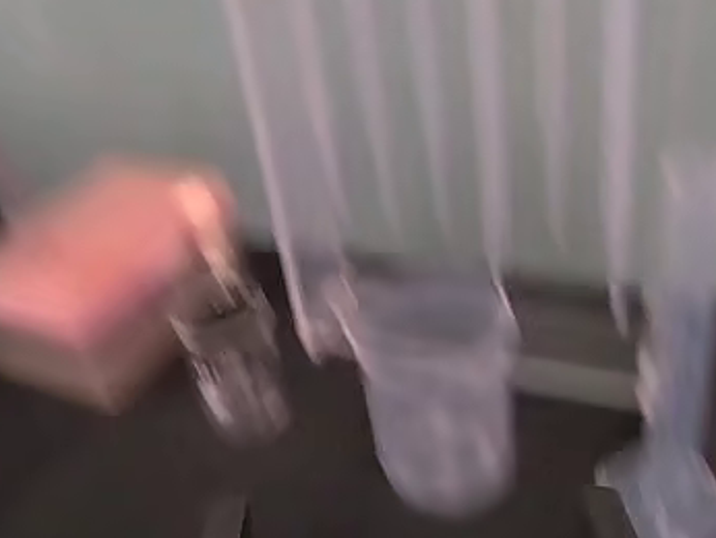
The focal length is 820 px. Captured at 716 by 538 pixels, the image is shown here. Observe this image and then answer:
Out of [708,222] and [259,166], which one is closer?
[708,222]

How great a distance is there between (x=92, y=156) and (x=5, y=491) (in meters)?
0.596

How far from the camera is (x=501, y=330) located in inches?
11.05

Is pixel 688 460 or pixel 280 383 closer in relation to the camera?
pixel 688 460

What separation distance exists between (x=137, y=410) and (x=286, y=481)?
8.5 cm

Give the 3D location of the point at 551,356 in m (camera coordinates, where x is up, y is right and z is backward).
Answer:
(-0.037, 0.083, -0.350)

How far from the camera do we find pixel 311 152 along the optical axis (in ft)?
1.122

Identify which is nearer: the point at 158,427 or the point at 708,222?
the point at 708,222

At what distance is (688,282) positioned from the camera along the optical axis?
0.229m

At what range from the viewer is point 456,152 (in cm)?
65.7

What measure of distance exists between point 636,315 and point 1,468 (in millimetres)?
281

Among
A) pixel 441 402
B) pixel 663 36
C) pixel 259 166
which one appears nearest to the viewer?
pixel 441 402

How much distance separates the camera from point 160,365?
1.271ft

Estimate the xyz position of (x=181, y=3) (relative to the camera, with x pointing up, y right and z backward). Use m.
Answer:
(0.235, -0.156, -0.709)

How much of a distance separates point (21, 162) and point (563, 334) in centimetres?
76.0

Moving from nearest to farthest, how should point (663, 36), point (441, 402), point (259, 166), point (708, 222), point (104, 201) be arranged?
1. point (708, 222)
2. point (441, 402)
3. point (104, 201)
4. point (663, 36)
5. point (259, 166)

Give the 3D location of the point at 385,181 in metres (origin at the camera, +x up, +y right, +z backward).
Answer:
(0.078, 0.025, -0.717)

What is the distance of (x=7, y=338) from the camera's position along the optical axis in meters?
0.376

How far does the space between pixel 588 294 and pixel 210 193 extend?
0.620 ft

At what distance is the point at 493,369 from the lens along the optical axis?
0.270 meters

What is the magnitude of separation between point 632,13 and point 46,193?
821mm

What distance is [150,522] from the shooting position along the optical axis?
31.3cm

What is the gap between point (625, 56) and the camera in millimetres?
263
